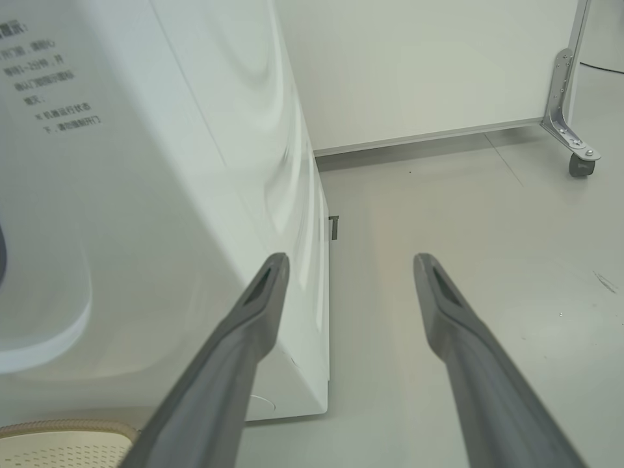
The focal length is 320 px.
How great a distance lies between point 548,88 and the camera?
28.01 inches

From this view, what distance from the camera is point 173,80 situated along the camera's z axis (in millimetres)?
183

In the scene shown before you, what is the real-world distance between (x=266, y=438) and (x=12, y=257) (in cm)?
35.7

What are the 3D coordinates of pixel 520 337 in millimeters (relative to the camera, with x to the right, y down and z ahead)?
(316, 156, 448)

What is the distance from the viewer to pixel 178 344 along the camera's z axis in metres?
0.287

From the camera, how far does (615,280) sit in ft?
1.566

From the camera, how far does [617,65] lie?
1.074 meters

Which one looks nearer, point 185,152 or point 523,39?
point 185,152

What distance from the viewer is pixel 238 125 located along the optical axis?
0.894ft

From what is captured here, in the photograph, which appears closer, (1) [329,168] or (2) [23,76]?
(2) [23,76]

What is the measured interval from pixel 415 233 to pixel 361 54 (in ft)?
1.288

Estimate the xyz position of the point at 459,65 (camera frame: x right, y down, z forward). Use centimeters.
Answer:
(32.1, -36.9, 69.1)

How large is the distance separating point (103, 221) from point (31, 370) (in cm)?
23.9

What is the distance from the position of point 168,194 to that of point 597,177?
880 mm

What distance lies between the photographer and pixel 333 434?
16.10 inches

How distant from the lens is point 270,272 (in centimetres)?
10.4

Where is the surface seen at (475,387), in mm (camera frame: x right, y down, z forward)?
(35, 33, 64)

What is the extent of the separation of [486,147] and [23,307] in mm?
973

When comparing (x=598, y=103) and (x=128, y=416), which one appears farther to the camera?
(x=598, y=103)

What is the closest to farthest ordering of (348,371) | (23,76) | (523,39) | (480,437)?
(480,437), (23,76), (348,371), (523,39)

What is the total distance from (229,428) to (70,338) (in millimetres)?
304

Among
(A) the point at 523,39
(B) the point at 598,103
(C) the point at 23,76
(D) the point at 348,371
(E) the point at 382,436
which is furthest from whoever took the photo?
(B) the point at 598,103

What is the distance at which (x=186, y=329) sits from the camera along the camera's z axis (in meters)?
0.272
